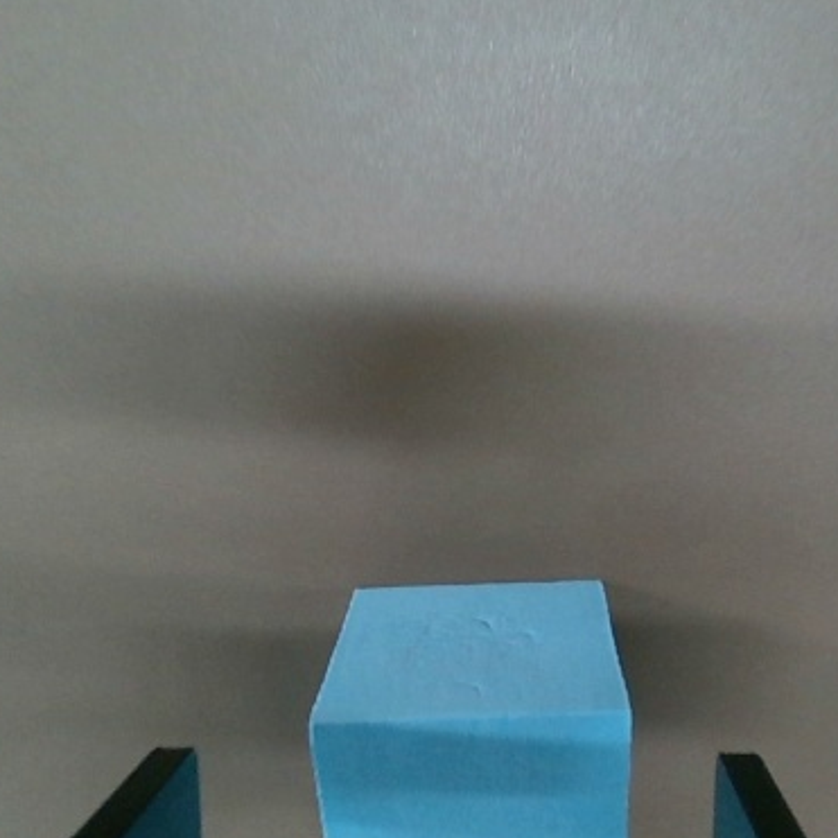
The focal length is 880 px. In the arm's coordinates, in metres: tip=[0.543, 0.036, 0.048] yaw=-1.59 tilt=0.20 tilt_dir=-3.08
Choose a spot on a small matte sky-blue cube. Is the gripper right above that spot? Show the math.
Small matte sky-blue cube: at (470, 712)
Going straight down, the gripper lands at: (460, 769)
Error right in the image: about 0.003 m
Error up in the image: about 0.010 m
Image right, in the arm's axes = (cos(yaw), sin(yaw)) = (cos(-1.59), sin(-1.59)) = (-0.019, -1.000)
Image up, in the arm's axes = (-sin(yaw), cos(yaw)) = (1.000, -0.019)
Move = error right * image right + error up * image up = 0.003 * (-0.019, -1.000) + 0.010 * (1.000, -0.019) = (0.010, -0.003) m
New position = tip + move = (0.543, 0.036) + (0.010, -0.003) = (0.553, 0.033) m
Length of the move = sqrt(0.010^2 + (-0.003)^2) = 0.010 m
Lined up (within 0.02 m)? 0.010 < 0.02, so yes
